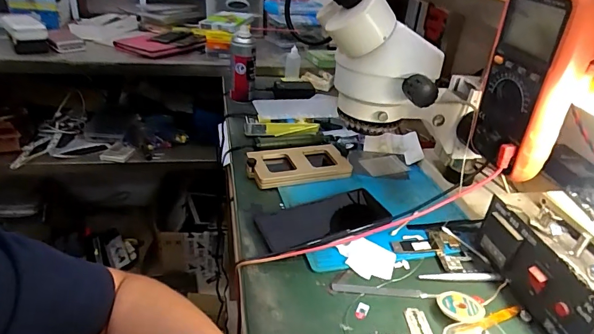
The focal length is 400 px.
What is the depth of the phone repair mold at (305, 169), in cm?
63.7
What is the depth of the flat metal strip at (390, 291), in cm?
44.2
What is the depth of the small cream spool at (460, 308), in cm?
42.0
